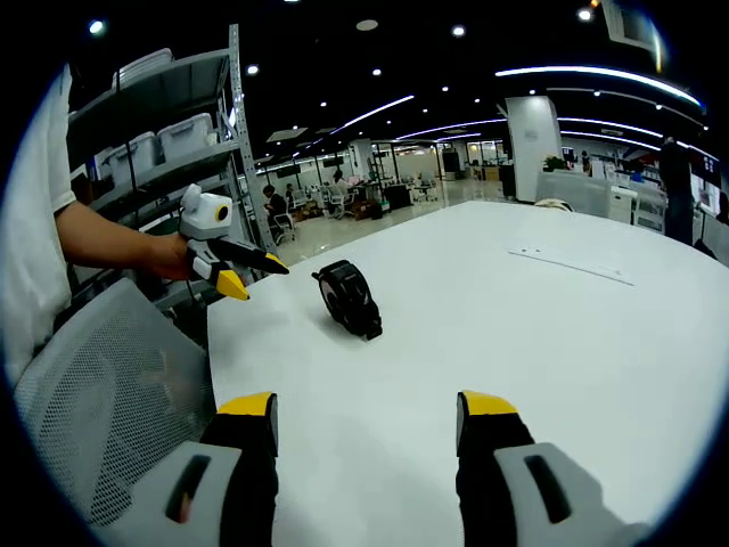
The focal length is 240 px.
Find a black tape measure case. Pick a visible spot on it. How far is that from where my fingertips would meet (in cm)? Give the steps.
Where the fingertips would meet: at (375, 392), depth ≈ 12.5 cm
Black tape measure case: at (353, 308), depth ≈ 29.4 cm
Forward = object depth - fingertip depth = 29.4 - 12.5 = 16.9 cm
Right of the fingertips ≈ -2.1 cm
Down from the fingertips ≈ -2.9 cm
Total distance = √(forward² + right² + down²) = √(16.9² + (-2.1)² + (-2.9)²) = 17.3 cm
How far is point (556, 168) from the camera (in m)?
2.206
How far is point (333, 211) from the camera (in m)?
5.403
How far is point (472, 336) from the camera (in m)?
0.262
